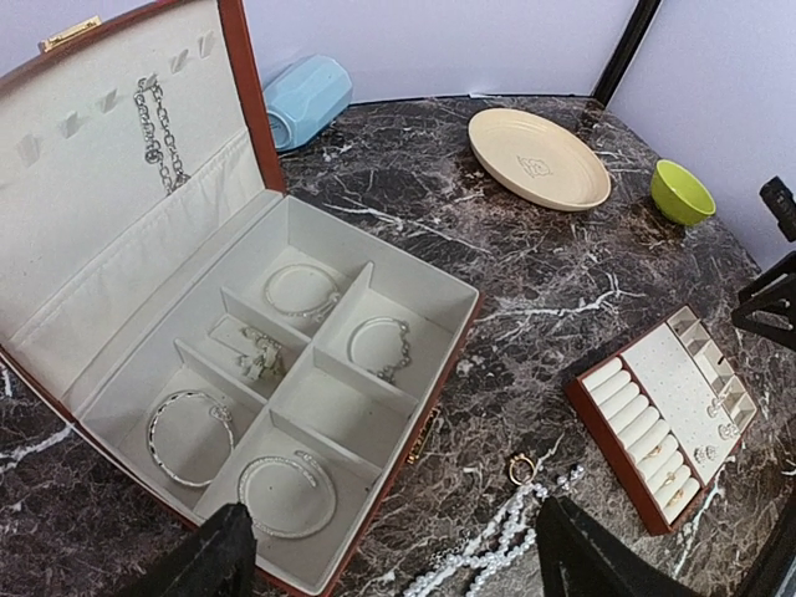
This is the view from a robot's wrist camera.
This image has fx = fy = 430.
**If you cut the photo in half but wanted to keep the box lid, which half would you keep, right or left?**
left

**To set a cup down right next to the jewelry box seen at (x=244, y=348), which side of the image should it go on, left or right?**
left

